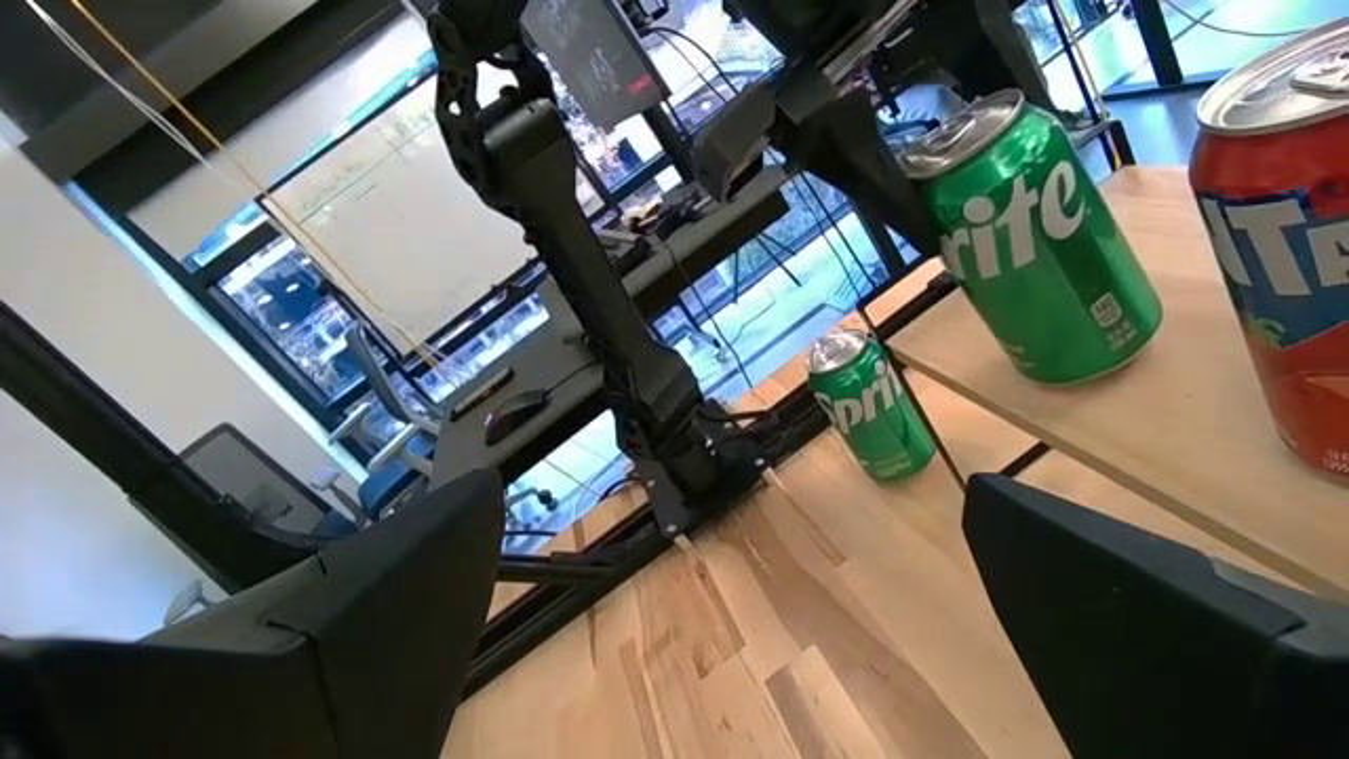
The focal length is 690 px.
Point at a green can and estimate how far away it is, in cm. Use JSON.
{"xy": [854, 382], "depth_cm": 51.2}
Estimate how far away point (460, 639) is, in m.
0.087
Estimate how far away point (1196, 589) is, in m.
0.067
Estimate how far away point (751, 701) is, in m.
0.470
